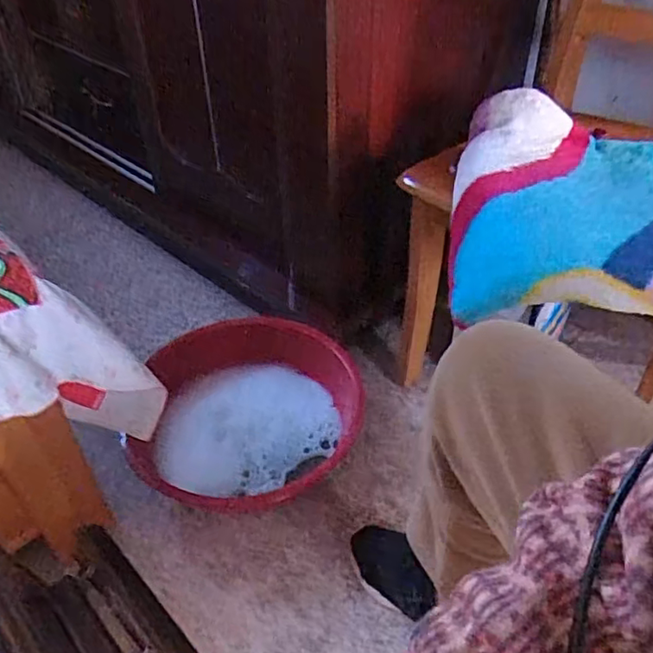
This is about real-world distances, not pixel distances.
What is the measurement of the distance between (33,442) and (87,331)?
10.80 inches

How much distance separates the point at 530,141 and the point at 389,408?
0.547 meters

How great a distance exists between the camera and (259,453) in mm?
1058

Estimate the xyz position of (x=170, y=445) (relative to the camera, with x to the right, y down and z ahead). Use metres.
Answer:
(-0.264, 0.201, 1.037)

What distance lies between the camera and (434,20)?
3.621 ft

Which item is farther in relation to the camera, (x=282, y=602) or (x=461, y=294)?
(x=282, y=602)

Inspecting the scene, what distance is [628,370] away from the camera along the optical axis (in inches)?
49.60

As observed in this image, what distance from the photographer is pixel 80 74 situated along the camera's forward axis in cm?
176.3

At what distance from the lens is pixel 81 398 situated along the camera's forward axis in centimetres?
69.5

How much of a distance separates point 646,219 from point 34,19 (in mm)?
1676

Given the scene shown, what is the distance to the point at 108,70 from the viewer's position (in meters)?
1.656

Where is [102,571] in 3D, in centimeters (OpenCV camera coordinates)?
(-19.8, 21.6, 54.1)

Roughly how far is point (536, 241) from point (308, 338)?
56.2 cm

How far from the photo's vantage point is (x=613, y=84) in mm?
1107

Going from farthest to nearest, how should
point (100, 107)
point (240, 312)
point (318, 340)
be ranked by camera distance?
1. point (100, 107)
2. point (240, 312)
3. point (318, 340)

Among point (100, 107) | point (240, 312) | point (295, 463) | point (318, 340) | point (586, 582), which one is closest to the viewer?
point (586, 582)

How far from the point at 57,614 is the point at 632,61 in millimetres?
1140

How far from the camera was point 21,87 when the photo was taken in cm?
196.2

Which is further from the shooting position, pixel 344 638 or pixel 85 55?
pixel 85 55

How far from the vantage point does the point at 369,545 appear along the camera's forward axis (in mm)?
888

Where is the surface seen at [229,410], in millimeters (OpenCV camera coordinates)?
(-177, 153, 1115)

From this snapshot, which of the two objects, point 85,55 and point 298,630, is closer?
point 298,630

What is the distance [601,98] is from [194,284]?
3.111 feet
